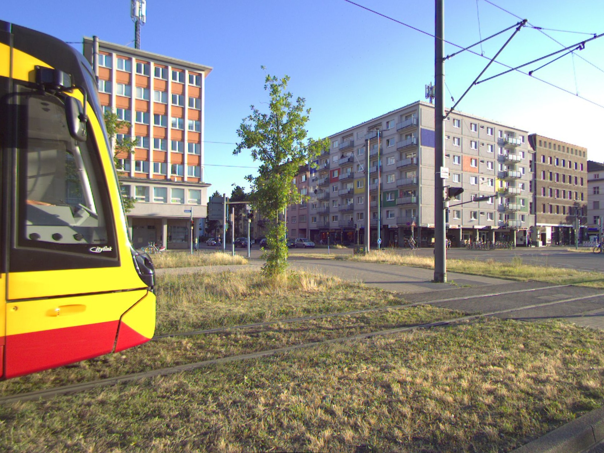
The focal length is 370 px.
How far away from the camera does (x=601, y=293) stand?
9727 millimetres

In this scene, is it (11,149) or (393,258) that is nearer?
(11,149)

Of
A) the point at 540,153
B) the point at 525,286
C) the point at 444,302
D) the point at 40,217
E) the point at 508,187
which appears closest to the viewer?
the point at 40,217

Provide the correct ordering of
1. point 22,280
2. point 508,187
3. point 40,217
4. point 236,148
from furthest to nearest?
point 508,187 > point 236,148 > point 40,217 > point 22,280

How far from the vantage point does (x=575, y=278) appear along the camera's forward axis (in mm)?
12948

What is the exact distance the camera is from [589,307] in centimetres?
775

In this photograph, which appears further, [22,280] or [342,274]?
[342,274]

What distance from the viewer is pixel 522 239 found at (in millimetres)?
70388

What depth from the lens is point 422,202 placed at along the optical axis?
184 ft

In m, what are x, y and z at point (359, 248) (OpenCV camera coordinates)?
(3.50, 1.33, 22.85)

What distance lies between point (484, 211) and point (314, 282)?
61494 millimetres

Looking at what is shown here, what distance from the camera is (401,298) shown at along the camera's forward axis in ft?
28.7

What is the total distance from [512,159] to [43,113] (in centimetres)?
7685

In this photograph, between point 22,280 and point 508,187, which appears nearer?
point 22,280

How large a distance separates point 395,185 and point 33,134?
58.5m

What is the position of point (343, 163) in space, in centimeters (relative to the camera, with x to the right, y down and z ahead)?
(785, -1147, 7072)

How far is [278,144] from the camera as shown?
32.2ft

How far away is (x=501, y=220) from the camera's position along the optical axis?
6644 centimetres

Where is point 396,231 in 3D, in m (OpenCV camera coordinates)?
(14.86, 0.78, 58.90)

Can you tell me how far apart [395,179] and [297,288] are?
51429mm

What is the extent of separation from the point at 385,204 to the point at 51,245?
2359 inches

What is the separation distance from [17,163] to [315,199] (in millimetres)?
74137

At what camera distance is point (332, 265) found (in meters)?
15.2
